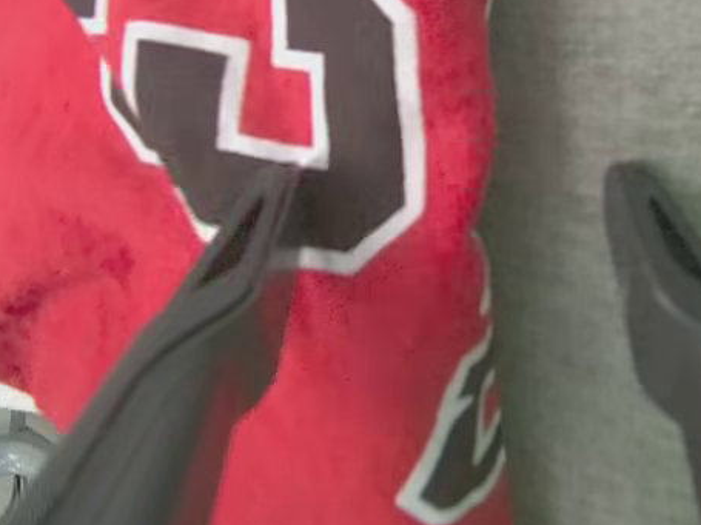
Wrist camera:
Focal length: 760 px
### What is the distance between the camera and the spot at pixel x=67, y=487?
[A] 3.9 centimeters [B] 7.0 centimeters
B

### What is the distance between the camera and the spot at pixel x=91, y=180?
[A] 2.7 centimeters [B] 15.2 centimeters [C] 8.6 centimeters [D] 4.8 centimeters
B

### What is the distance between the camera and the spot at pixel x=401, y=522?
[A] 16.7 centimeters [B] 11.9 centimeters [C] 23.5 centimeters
B

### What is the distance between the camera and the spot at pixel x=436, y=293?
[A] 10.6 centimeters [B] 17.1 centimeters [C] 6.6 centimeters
A

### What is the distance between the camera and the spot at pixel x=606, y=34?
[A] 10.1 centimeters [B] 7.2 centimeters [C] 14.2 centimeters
A

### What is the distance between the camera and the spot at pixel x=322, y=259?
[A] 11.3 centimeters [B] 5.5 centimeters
A

